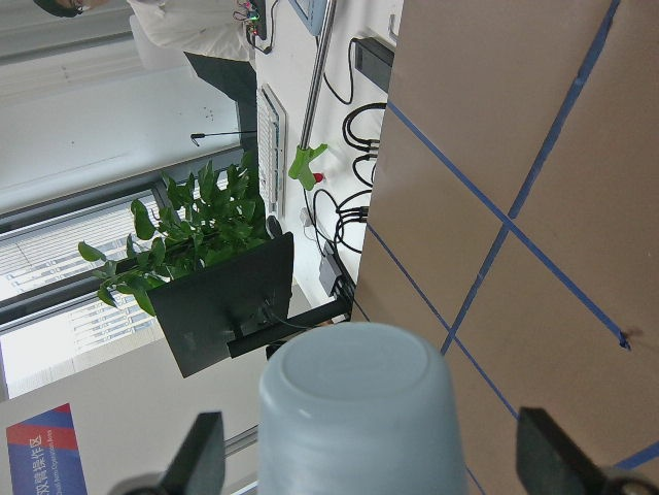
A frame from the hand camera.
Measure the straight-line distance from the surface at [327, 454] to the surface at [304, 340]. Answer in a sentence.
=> distance from the surface at [327, 454] to the surface at [304, 340] is roughly 1.5 in
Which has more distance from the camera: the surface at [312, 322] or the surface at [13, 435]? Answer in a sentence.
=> Comparing the surface at [312, 322] and the surface at [13, 435], the more distant object is the surface at [13, 435].
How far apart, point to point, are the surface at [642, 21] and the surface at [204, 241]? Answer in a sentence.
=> A straight line from the surface at [642, 21] to the surface at [204, 241] would be 111.1 in long.
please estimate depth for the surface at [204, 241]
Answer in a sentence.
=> The camera is separated from the surface at [204, 241] by 116.5 in.
